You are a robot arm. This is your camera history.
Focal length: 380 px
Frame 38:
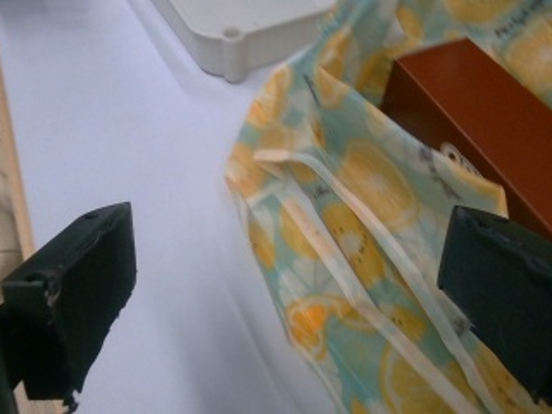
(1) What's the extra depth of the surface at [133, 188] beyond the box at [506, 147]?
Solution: 1.7 in
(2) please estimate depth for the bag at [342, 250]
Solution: 7.5 in
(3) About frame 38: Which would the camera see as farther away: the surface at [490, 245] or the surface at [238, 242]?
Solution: the surface at [238, 242]
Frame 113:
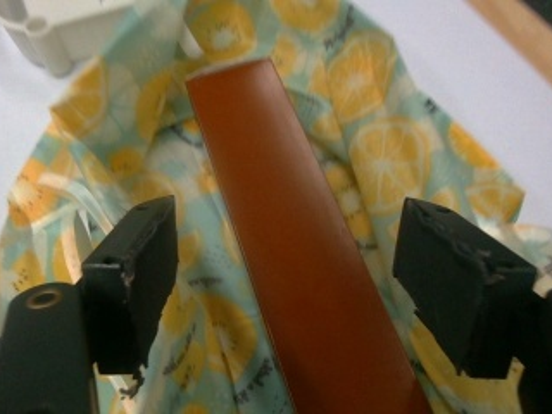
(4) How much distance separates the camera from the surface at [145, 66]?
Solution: 7.1 in
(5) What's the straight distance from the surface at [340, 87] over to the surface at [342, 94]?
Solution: 0.2 in
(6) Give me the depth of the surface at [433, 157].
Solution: 6.6 in
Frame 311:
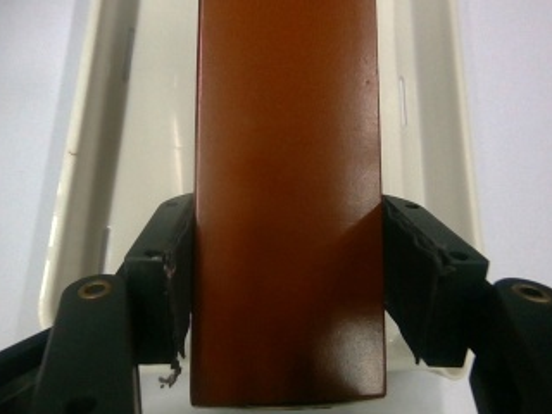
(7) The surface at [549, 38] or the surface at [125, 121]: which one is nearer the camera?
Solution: the surface at [125, 121]
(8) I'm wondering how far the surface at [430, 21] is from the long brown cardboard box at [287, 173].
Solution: 8.7 in
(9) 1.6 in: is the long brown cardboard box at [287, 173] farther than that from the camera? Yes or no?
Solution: yes
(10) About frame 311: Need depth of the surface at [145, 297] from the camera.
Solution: 2.6 in
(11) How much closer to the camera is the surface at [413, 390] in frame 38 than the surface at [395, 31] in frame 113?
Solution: 6.1 in
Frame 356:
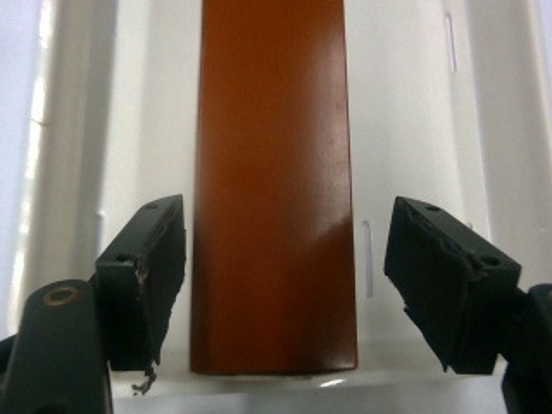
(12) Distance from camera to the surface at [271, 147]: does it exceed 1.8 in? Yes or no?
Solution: yes
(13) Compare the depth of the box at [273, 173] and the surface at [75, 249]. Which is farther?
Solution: the surface at [75, 249]
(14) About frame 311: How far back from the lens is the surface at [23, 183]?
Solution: 6.9 in
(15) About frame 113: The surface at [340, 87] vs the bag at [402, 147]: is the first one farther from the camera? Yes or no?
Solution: yes
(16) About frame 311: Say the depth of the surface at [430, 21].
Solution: 9.7 in
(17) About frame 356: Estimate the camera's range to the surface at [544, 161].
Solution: 6.5 in
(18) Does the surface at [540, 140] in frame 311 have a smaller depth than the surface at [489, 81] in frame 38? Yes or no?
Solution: no
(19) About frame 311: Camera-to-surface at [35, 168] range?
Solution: 7.1 in
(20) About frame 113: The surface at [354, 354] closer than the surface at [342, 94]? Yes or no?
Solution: yes
